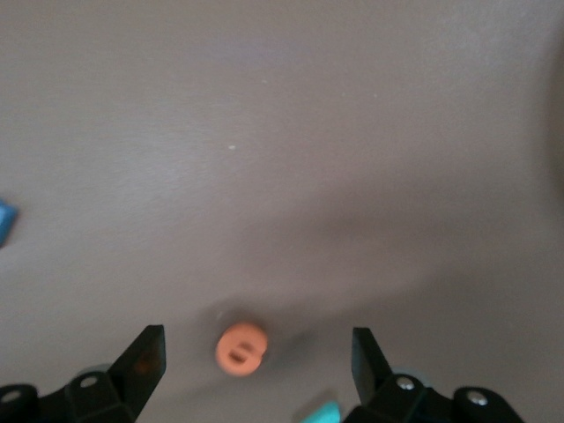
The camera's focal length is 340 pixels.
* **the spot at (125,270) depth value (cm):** 19.5
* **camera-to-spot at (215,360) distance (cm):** 19.6
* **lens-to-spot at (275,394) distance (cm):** 19.6
